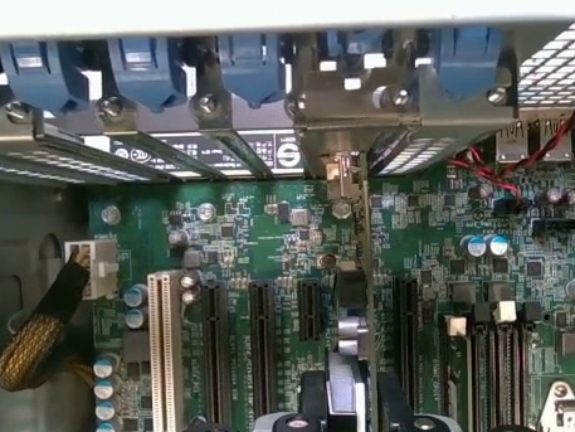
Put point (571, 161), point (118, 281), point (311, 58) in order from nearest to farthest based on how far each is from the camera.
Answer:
point (311, 58) → point (571, 161) → point (118, 281)

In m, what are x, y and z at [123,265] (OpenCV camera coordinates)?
(-0.071, 0.021, 0.218)

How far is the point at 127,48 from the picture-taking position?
3.61 inches

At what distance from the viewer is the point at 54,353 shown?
0.616 ft

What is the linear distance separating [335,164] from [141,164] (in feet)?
0.212

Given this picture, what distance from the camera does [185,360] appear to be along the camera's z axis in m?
0.215

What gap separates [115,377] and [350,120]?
166 millimetres

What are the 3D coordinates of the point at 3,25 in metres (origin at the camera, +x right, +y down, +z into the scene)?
(-0.036, -0.024, 0.065)

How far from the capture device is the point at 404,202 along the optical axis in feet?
0.695

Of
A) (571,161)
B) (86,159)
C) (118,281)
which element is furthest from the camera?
(118,281)

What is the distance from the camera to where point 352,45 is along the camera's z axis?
0.325 ft

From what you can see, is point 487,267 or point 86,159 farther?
point 487,267

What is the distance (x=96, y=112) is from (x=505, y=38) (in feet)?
0.280

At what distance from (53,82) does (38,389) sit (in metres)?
0.138

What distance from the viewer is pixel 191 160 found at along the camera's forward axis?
0.517ft

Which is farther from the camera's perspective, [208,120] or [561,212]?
[561,212]

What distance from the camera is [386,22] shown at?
64 millimetres

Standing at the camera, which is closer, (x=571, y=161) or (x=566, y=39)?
(x=566, y=39)

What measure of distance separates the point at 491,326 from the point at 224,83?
15.8 centimetres

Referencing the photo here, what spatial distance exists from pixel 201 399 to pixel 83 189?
0.345ft

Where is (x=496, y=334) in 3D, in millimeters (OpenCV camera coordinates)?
(89, 50, 204)

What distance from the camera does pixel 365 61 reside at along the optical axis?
0.340ft

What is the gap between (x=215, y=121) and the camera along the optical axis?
10.8 cm
